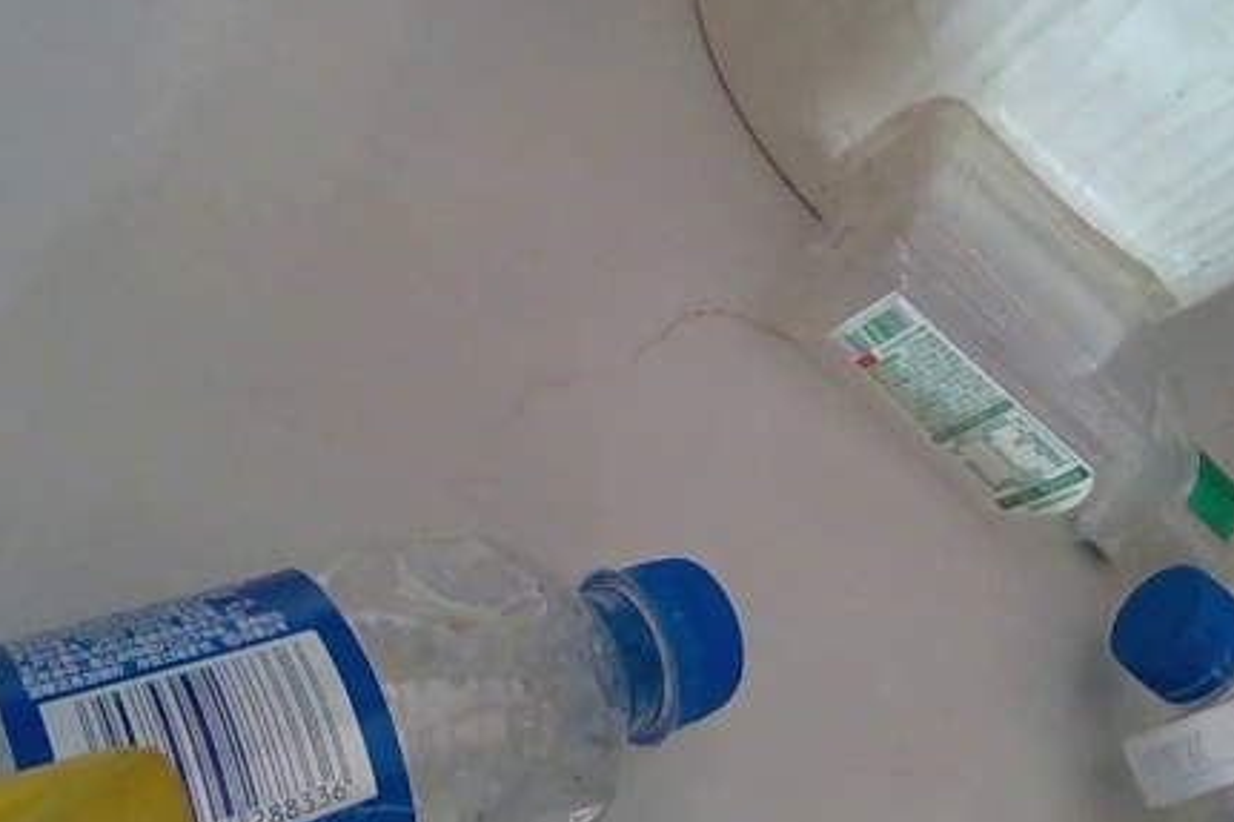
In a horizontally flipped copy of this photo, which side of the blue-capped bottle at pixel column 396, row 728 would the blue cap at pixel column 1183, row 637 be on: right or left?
left
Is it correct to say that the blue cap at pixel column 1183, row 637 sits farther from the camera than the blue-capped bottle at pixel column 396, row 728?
yes
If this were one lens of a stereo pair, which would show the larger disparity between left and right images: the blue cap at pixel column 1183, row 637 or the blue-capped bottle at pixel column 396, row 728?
the blue-capped bottle
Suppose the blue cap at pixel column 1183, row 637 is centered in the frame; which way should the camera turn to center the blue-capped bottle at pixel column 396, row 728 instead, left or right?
left
